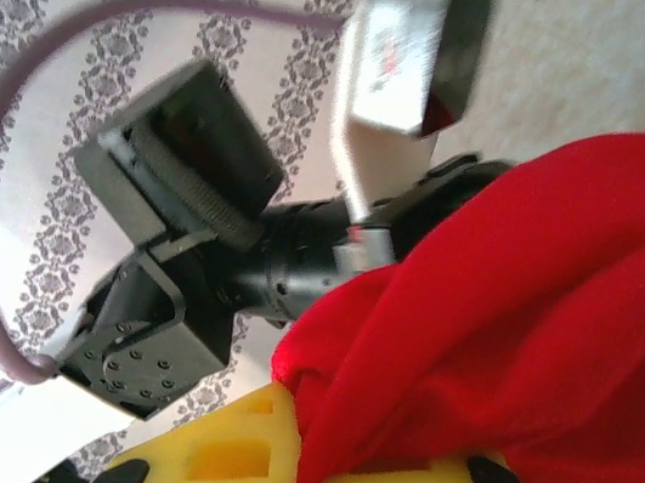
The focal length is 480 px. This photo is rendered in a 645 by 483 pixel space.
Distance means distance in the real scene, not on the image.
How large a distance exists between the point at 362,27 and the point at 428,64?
0.023 m

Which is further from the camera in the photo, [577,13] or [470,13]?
[577,13]

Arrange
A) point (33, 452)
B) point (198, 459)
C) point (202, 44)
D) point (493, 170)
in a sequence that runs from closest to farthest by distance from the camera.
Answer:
1. point (198, 459)
2. point (493, 170)
3. point (33, 452)
4. point (202, 44)

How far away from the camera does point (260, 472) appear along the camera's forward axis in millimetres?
71

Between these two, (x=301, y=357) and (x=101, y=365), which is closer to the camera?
(x=301, y=357)

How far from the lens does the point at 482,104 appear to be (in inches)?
23.60

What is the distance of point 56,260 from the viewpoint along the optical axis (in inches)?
26.73

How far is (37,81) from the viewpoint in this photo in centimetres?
63.2

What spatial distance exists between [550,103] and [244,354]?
55.6cm

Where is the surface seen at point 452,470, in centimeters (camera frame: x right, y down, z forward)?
(1.7, 2.9, 6.3)

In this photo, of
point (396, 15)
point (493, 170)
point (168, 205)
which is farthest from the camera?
point (168, 205)

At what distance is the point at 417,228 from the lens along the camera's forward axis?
14.2 centimetres

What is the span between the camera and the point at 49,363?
0.225m

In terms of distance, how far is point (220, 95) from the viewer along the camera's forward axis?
176mm

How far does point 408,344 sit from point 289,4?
72.3 centimetres

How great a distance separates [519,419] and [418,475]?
0.059 ft

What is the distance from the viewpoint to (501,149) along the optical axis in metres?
0.534

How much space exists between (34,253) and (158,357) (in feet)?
1.866

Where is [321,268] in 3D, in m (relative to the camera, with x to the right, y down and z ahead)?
(-0.001, 0.010, 0.185)

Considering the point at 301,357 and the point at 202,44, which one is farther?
the point at 202,44

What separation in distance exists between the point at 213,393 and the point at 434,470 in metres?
0.759

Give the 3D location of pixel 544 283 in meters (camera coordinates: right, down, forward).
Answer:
(0.035, 0.007, 0.078)

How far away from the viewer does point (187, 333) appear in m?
0.209
